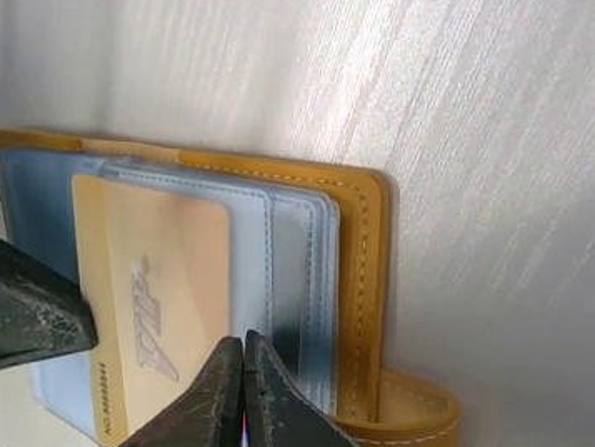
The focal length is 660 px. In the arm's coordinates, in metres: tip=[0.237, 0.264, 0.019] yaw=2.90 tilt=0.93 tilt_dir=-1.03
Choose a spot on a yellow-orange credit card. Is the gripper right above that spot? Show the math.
Yellow-orange credit card: at (154, 247)
Where the gripper would land: (281, 335)
Offset right in the image: about -0.036 m
Offset up in the image: about 0.017 m
Image right, in the arm's axes = (cos(yaw), sin(yaw)) = (cos(2.90), sin(2.90)) = (-0.971, 0.239)
Image up, in the arm's axes = (-sin(yaw), cos(yaw)) = (-0.239, -0.971)
Move = offset right * image right + offset up * image up = -0.036 * (-0.971, 0.239) + 0.017 * (-0.239, -0.971) = (0.031, -0.025) m
Target = tip + move = (0.237, 0.264) + (0.031, -0.025) = (0.268, 0.239) m
Length of the move = sqrt(0.031^2 + (-0.025)^2) = 0.040 m
Lined up (within 0.02 m)? 0.040 >= 0.02, so no
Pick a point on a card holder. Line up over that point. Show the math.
Card holder: at (402, 417)
Where the gripper would land: (281, 335)
Offset right in the image: about 0.036 m
Offset up in the image: about -0.007 m
Image right, in the arm's axes = (cos(yaw), sin(yaw)) = (cos(2.90), sin(2.90)) = (-0.971, 0.239)
Image up, in the arm's axes = (-sin(yaw), cos(yaw)) = (-0.239, -0.971)
Move = offset right * image right + offset up * image up = 0.036 * (-0.971, 0.239) + (-0.007) * (-0.239, -0.971) = (-0.033, 0.015) m
Target = tip + move = (0.237, 0.264) + (-0.033, 0.015) = (0.204, 0.279) m
Length of the move = sqrt((-0.033)^2 + 0.015^2) = 0.036 m
Lined up before moving (within 0.02 m)? 0.036 >= 0.02, so no
